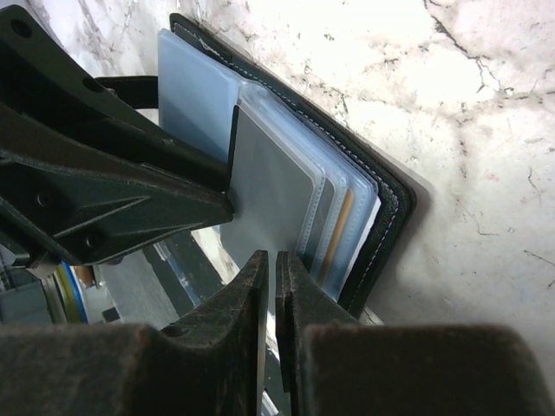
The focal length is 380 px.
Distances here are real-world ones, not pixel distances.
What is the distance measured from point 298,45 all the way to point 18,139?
4.25 inches

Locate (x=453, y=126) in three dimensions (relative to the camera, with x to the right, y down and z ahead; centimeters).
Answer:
(4.5, -2.1, 9.4)

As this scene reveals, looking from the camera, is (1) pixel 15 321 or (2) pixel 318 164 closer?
(2) pixel 318 164

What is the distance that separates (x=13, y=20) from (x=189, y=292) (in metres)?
0.222

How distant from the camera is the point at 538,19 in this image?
7.3cm

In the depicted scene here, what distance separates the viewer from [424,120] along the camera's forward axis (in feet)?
0.328

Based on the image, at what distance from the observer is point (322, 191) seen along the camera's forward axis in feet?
0.412

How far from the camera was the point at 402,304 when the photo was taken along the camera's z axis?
4.93 inches

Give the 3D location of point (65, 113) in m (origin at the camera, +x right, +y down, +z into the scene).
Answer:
(-0.092, -0.042, 0.167)

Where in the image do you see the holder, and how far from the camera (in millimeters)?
[395, 204], 108 millimeters

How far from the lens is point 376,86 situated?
109 millimetres

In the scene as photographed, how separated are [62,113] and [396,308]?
0.527 feet

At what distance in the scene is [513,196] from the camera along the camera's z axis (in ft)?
0.283

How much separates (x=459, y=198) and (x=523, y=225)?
0.055ft

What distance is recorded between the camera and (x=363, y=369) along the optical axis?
0.101 ft

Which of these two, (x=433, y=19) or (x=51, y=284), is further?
(x=51, y=284)

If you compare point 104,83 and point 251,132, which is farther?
point 104,83

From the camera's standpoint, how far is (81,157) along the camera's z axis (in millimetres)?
151
